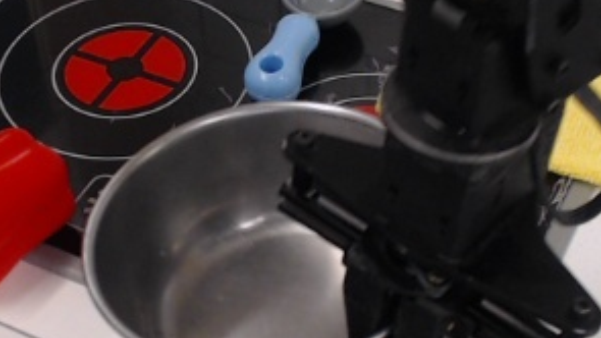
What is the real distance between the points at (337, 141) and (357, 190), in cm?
2.1
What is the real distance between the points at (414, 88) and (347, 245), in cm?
7.8
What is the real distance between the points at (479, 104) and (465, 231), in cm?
4.4
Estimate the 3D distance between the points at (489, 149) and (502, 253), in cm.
4.7
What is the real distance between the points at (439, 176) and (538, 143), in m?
0.034
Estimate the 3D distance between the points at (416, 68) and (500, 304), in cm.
8.2
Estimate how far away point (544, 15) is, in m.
0.268
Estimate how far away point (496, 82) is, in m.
0.288
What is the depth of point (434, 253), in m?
0.333
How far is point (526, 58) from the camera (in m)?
0.277
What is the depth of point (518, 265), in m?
0.334
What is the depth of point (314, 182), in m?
0.371
